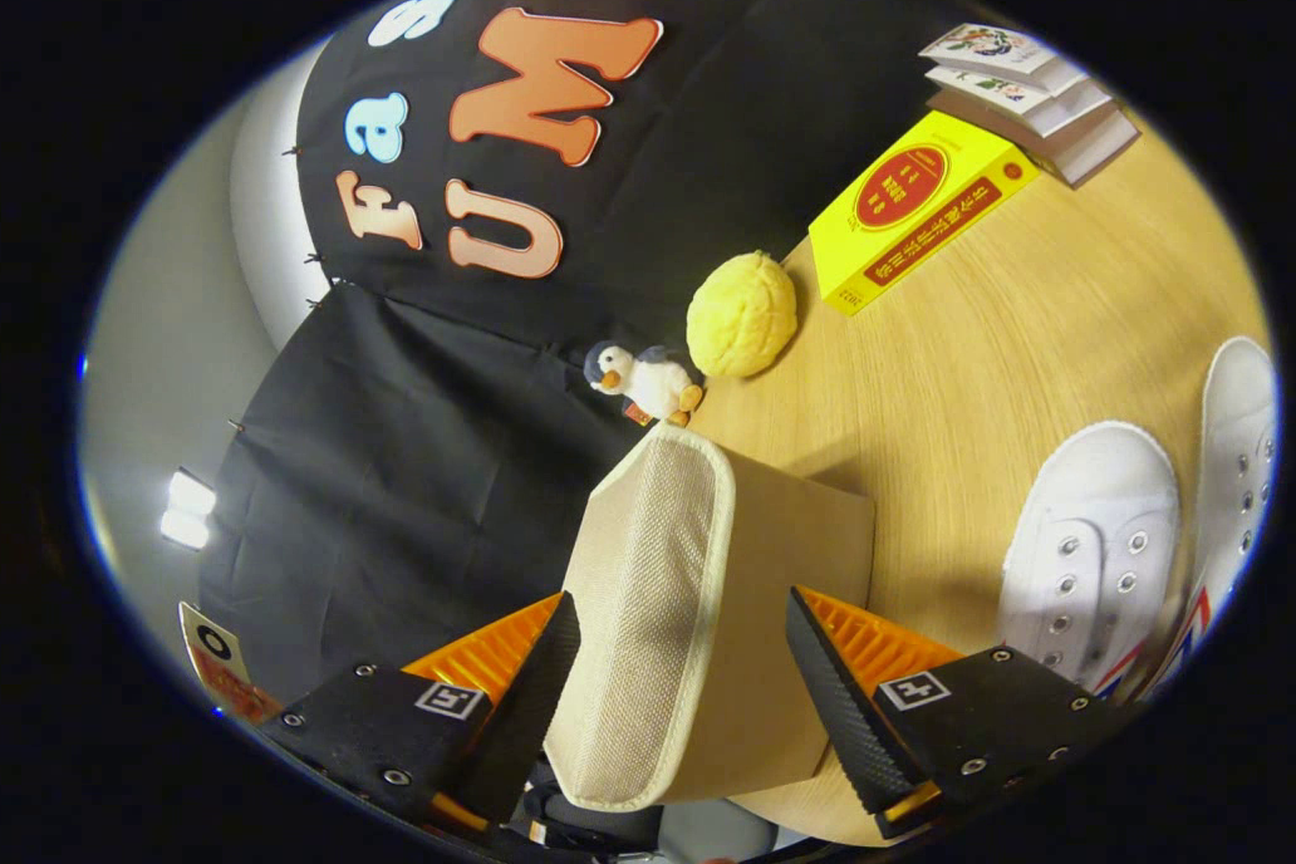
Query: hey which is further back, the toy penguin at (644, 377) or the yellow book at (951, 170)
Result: The toy penguin is more distant.
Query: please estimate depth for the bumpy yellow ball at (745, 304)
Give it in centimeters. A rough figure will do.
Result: It's roughly 43 cm from the lens.
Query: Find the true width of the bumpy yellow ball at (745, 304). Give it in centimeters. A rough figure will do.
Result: Close to 13 cm.
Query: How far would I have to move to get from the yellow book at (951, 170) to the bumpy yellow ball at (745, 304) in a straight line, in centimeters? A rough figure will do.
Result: Roughly 28 cm in a straight line.
